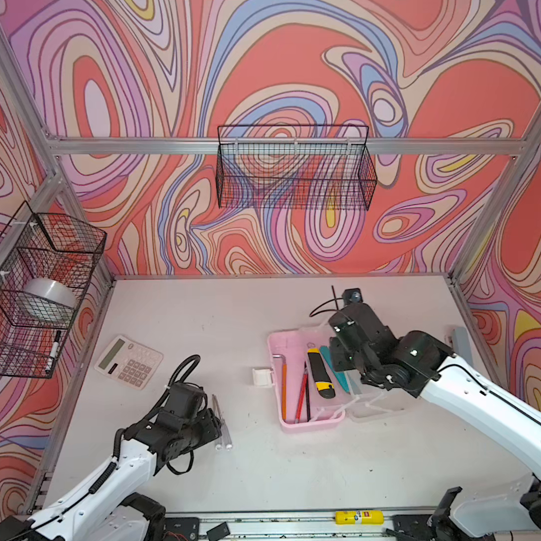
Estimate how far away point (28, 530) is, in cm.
42.5
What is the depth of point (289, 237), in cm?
117.5
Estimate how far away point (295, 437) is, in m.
0.888
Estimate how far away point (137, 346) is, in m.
1.029
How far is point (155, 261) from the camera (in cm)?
123.6
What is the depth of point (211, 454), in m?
0.861
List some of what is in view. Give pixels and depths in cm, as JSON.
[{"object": "silver tape roll", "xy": [46, 292], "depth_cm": 75.0}, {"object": "pink calculator", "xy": [126, 360], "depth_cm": 99.9}]
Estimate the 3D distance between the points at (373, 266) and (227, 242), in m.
0.508
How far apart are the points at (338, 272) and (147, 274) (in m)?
0.671
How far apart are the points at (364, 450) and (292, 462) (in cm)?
17.7
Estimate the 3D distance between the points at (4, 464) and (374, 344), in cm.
80.7
